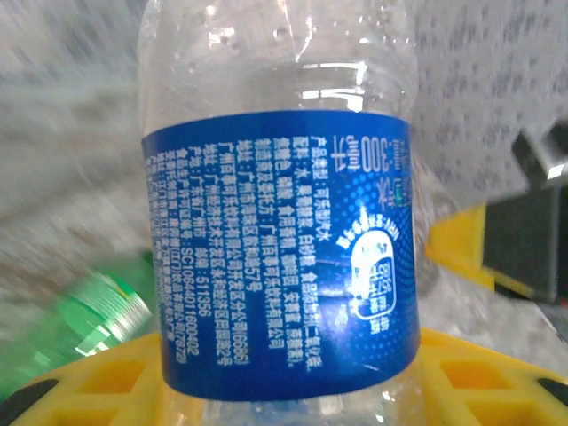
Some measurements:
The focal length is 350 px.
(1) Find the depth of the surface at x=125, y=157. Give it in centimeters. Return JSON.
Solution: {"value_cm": 38.1}
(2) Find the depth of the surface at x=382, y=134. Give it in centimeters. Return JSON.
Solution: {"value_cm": 6.1}
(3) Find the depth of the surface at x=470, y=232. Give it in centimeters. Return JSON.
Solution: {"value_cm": 19.3}
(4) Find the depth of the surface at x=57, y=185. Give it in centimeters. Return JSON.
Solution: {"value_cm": 33.4}
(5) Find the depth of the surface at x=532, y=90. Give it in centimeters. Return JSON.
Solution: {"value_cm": 56.0}
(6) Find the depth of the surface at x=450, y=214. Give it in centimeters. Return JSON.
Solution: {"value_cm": 60.5}
